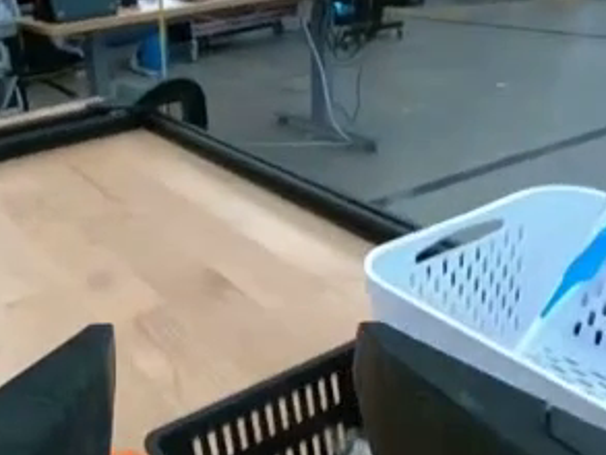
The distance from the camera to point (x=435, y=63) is 463.5cm.
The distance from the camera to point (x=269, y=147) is 326.9cm.
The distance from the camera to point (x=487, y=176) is 289.1cm.
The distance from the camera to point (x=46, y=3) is 212.2cm.
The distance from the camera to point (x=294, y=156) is 314.1cm.
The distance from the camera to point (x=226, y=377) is 36.0cm.
